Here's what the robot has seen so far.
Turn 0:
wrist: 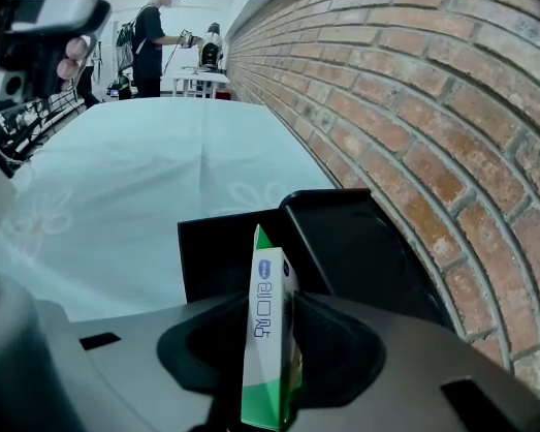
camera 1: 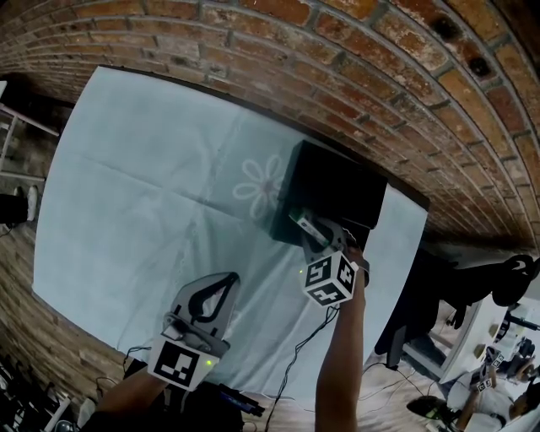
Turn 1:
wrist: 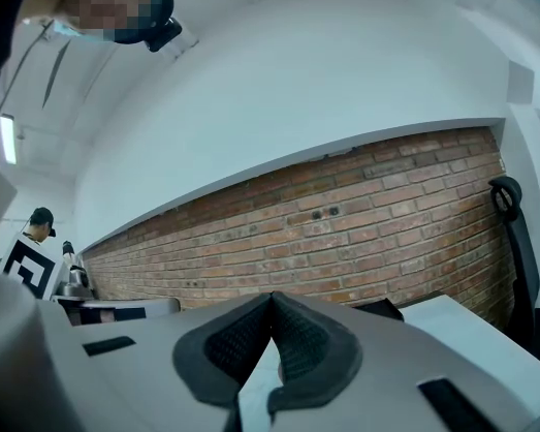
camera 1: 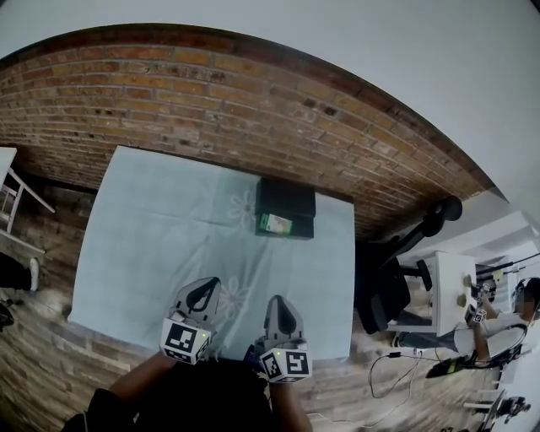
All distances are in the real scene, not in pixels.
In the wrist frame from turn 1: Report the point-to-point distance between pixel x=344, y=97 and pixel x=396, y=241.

578 millimetres

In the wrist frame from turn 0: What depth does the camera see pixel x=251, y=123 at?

431 millimetres

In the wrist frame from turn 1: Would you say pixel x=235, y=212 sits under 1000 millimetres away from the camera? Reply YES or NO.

YES

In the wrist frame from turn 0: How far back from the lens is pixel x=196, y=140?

297 millimetres

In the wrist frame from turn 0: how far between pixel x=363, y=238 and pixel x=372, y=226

25 millimetres

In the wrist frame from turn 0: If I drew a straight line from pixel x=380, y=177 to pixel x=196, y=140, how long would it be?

369 millimetres

